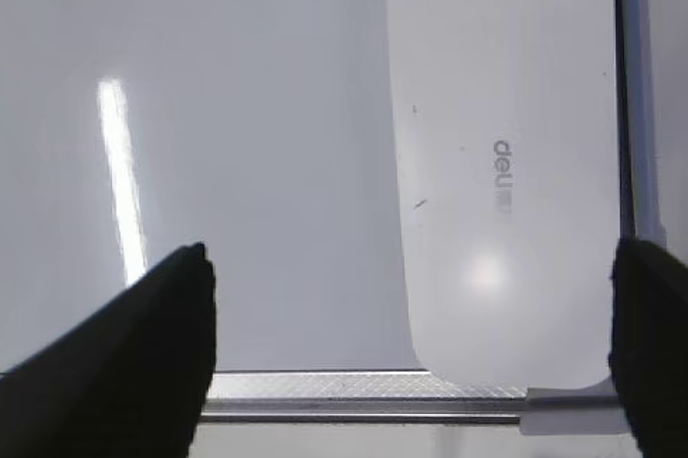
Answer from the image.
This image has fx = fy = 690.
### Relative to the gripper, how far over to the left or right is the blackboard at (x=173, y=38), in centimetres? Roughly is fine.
left: 8

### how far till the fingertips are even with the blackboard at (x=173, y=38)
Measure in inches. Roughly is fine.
5

